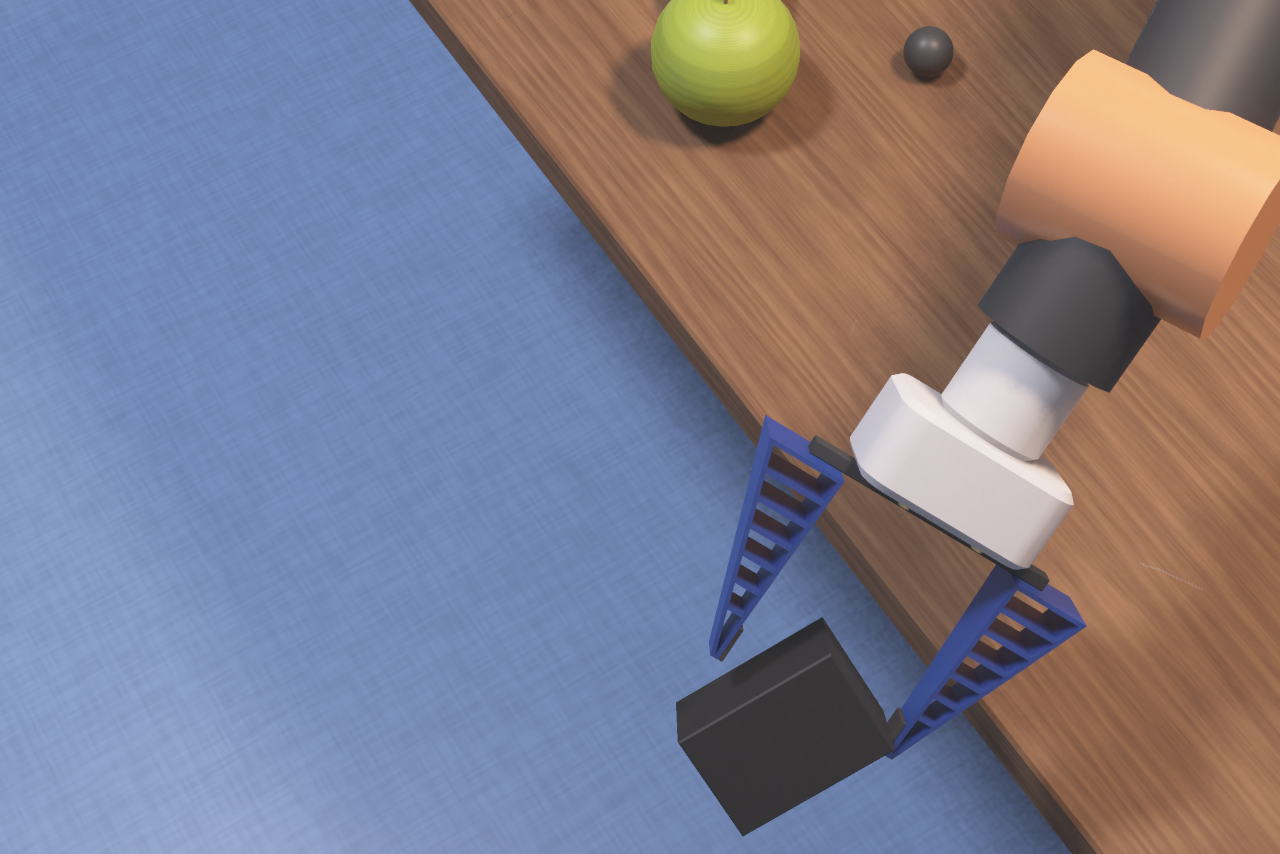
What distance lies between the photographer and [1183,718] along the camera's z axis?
89.1 cm

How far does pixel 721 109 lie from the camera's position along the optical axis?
1.043 m

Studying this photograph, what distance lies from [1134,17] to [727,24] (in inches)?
9.95

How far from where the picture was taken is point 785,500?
784 millimetres

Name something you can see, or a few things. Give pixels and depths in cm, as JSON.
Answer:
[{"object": "ball", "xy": [928, 51], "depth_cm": 107.6}]

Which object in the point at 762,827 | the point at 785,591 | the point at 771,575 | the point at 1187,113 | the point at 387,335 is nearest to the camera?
the point at 1187,113

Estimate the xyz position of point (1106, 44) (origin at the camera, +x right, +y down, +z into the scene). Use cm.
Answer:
(26.2, -21.5, 110.7)

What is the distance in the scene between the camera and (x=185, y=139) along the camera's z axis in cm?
194.3

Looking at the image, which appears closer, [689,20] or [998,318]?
[998,318]

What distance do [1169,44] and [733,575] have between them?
0.262 metres

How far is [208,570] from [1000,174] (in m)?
0.881

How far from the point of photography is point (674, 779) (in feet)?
5.162

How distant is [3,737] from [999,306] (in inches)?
44.30

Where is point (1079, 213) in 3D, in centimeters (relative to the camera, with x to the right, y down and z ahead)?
(16.1, -7.8, 72.3)

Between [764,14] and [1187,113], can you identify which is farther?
[764,14]

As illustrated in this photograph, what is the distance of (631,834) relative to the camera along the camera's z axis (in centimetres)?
155.0

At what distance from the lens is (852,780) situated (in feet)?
5.145

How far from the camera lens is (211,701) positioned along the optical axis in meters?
1.622
